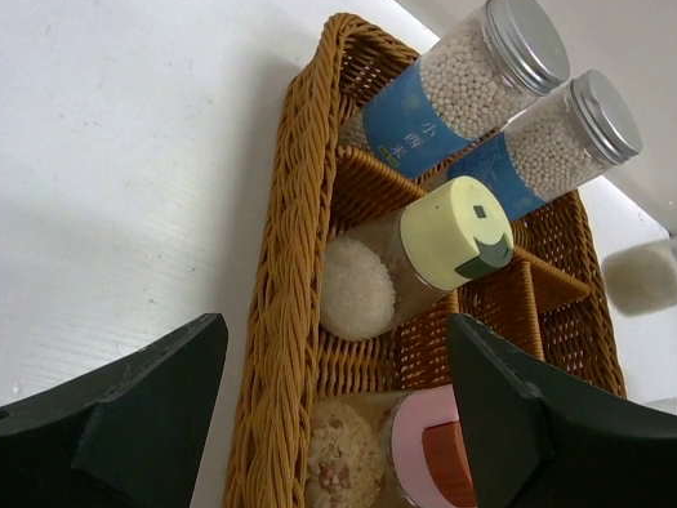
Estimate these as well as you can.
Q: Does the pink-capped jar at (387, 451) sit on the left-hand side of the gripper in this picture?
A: Nope
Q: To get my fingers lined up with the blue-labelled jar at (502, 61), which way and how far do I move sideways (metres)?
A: Seen from the wrist camera, the blue-labelled jar at (502, 61) is offset from the fingertips by 0.080 metres to the right.
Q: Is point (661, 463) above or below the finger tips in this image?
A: In the image, point (661, 463) is below the finger tips.
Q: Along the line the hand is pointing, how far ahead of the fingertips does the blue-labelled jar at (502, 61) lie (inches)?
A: The blue-labelled jar at (502, 61) lies ahead of the gripper tips, along the gripper axis, by 6.1 inches.
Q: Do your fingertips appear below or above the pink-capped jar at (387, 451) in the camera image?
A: In the camera image, the fingertips are above the pink-capped jar at (387, 451).
